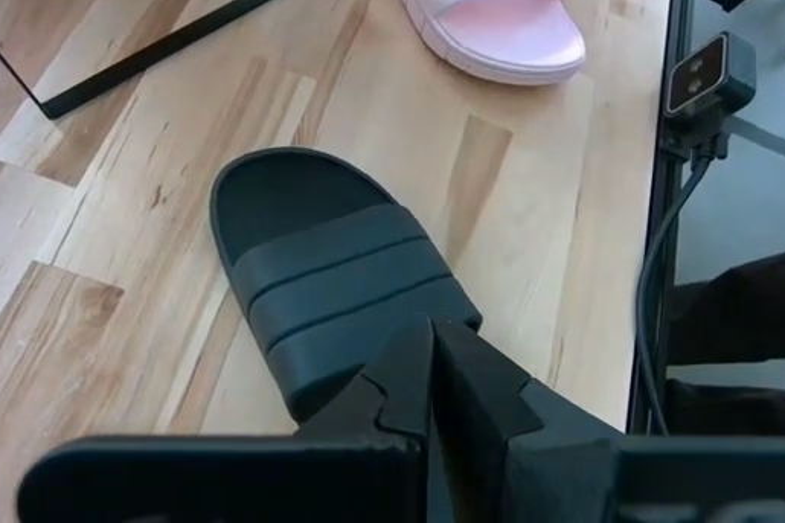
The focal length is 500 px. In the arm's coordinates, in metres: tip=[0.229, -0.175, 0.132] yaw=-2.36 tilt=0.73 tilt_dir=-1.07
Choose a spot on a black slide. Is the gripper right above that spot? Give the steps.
Black slide: at (331, 256)
Going straight down, the gripper lands at: (344, 389)
Offset right in the image ~ -0.015 m
Offset up in the image ~ 0.050 m
Image right, in the arm's axes = (cos(yaw), sin(yaw)) = (cos(-2.36), sin(-2.36)) = (-0.710, -0.704)
Image up, in the arm's axes = (-sin(yaw), cos(yaw)) = (0.704, -0.710)
Move = offset right * image right + offset up * image up = -0.015 * (-0.710, -0.704) + 0.050 * (0.704, -0.710) = (0.046, -0.025) m
New position = tip + move = (0.229, -0.175) + (0.046, -0.025) = (0.275, -0.200) m
Distance to move = sqrt(0.046**2 + (-0.025)**2) = 0.052 m
Lined up (within 0.02 m)? 0.052 >= 0.02, so no
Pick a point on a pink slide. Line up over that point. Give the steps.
Pink slide: at (490, 19)
Going straight down, the gripper lands at: (344, 389)
Offset right in the image ~ 0.084 m
Offset up in the image ~ 0.234 m
Image right, in the arm's axes = (cos(yaw), sin(yaw)) = (cos(-2.36), sin(-2.36)) = (-0.710, -0.704)
Image up, in the arm's axes = (-sin(yaw), cos(yaw)) = (0.704, -0.710)
Move = offset right * image right + offset up * image up = 0.084 * (-0.710, -0.704) + 0.234 * (0.704, -0.710) = (0.105, -0.225) m
New position = tip + move = (0.229, -0.175) + (0.105, -0.225) = (0.334, -0.400) m
Distance to move = sqrt(0.105**2 + (-0.225)**2) = 0.248 m
Lined up already (within 0.02 m)? 0.248 >= 0.02, so no
